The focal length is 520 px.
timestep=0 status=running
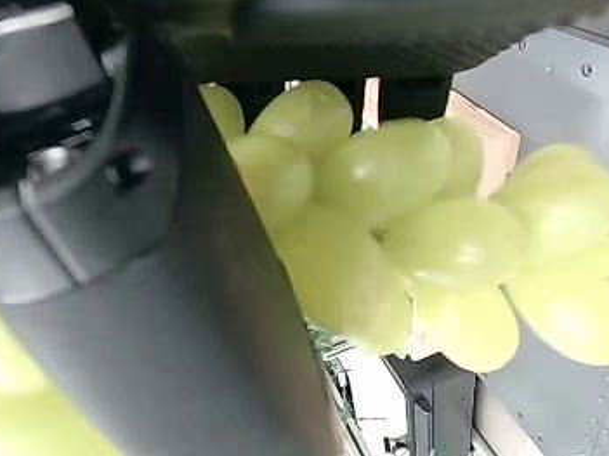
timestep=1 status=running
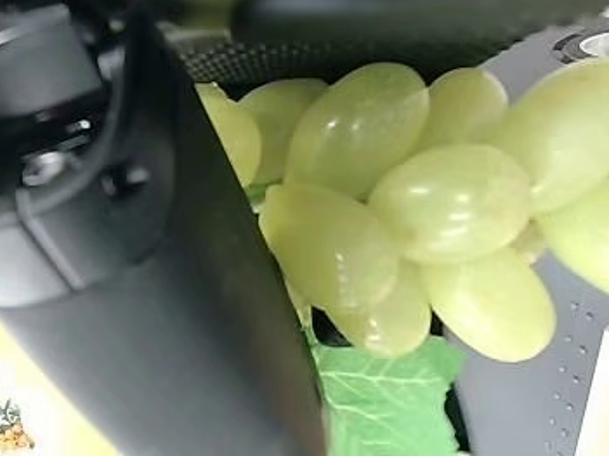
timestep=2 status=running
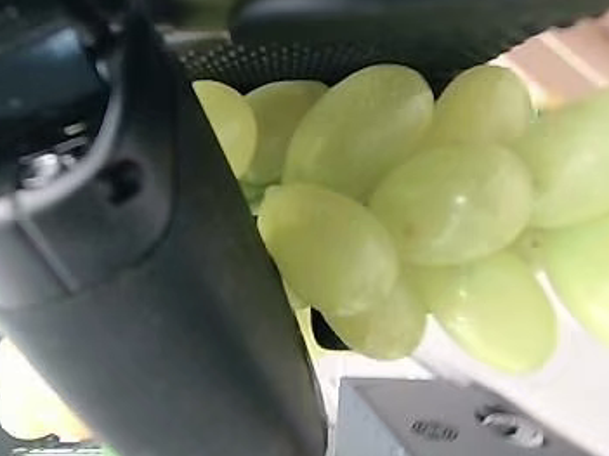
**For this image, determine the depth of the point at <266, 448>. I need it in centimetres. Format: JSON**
{"result_cm": 7.0}

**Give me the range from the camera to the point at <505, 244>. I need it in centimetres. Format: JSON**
{"result_cm": 9.7}

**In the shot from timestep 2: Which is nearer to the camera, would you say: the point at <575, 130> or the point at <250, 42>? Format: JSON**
{"result": "point at <250, 42>"}

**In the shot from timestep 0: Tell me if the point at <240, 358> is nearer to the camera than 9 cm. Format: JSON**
{"result": true}

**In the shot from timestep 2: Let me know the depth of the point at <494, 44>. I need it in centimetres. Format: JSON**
{"result_cm": 8.5}

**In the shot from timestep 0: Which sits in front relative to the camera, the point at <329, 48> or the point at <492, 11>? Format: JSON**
{"result": "point at <492, 11>"}

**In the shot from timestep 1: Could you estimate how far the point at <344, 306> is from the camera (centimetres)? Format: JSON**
{"result_cm": 8.9}

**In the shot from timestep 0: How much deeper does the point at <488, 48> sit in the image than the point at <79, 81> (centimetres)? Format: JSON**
{"result_cm": 4.9}

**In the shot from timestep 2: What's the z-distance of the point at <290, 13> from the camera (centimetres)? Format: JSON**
{"result_cm": 5.8}

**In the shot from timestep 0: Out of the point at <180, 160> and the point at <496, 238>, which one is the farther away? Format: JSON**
{"result": "point at <496, 238>"}

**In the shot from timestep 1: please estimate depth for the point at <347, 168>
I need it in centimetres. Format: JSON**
{"result_cm": 9.9}

